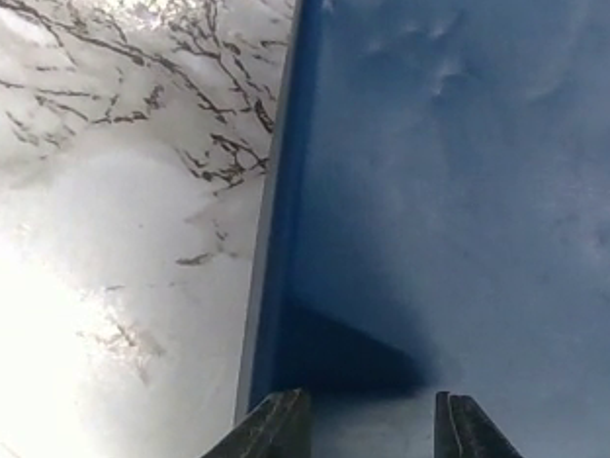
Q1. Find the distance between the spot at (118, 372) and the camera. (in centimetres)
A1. 21.2

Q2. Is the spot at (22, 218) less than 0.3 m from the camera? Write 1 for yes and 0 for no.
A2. 1

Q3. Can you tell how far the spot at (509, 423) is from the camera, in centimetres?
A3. 15.6

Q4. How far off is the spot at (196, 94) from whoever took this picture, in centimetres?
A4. 20.0

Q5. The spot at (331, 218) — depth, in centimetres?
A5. 14.7

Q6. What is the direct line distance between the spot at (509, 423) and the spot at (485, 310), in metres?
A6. 0.026

